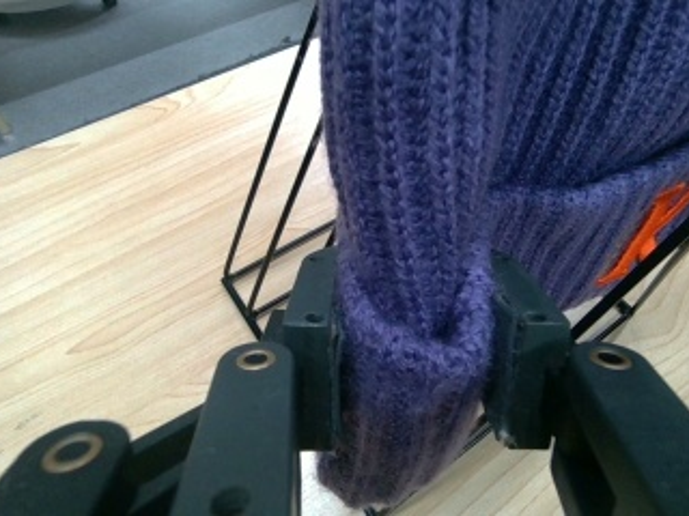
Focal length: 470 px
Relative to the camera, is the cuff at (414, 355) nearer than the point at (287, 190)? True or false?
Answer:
True
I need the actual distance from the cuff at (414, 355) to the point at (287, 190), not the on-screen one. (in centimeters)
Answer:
27.1 centimeters
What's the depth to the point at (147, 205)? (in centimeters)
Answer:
32.2 centimeters
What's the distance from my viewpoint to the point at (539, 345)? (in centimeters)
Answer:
6.7 centimeters
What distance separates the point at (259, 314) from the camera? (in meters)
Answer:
0.273 meters
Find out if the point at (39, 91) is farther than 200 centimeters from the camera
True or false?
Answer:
False
